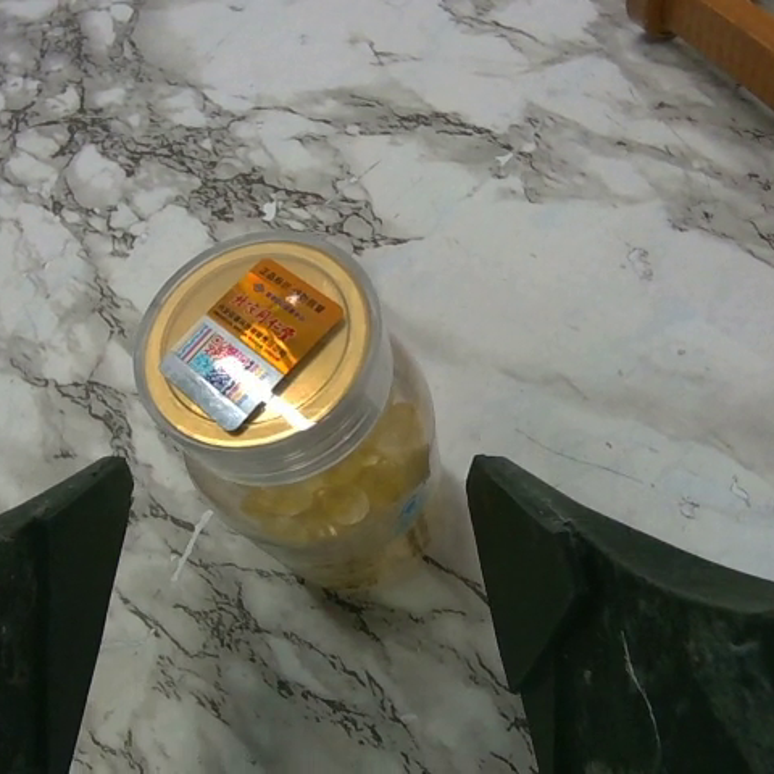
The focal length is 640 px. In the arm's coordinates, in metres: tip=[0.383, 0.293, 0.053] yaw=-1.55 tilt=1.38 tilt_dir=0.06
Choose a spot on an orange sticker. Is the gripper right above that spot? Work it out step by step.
Orange sticker: pixel (270, 310)
Spot straight below the gripper: (299, 467)
Gap right in the image ≈ 0.009 m, after correcting for the viewing angle (in raw pixels, the point is left of the landing spot)
Gap up in the image ≈ 0.003 m
Image right, in the arm's axes = (cos(yaw), sin(yaw)) = (cos(-1.55), sin(-1.55)) = (0.021, -1.000)
Image up, in the arm's axes = (-sin(yaw), cos(yaw)) = (1.000, 0.021)
Move = gap right × image right + gap up × image up = 0.009 × (0.021, -1.000) + 0.003 × (1.000, 0.021) = (0.003, -0.009) m
Goal = tip + move = (0.383, 0.293) + (0.003, -0.009) = (0.386, 0.284) m
Length of the move = √(0.003² + (-0.009)²) = 0.009 m
Lined up (within 0.02 m)? 0.009 < 0.02, so yes
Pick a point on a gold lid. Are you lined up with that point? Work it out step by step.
Gold lid: pixel (323, 378)
Spot straight below the gripper: (299, 467)
Gap right in the image ≈ 0.018 m
Gap up in the image ≈ -0.010 m, after correcting for the viewing angle (in raw pixels, the point is above the landing spot)
Image right, in the arm's axes = (cos(yaw), sin(yaw)) = (cos(-1.55), sin(-1.55)) = (0.021, -1.000)
Image up, in the arm's axes = (-sin(yaw), cos(yaw)) = (1.000, 0.021)
Move = gap right × image right + gap up × image up = 0.018 × (0.021, -1.000) + (-0.010) × (1.000, 0.021) = (-0.010, -0.018) m
Goal = tip + move = (0.383, 0.293) + (-0.010, -0.018) = (0.373, 0.275) m
Length of the move = √((-0.010)² + (-0.018)²) = 0.021 m
Lined up (within 0.02 m)? 0.021 ≥ 0.02, so no
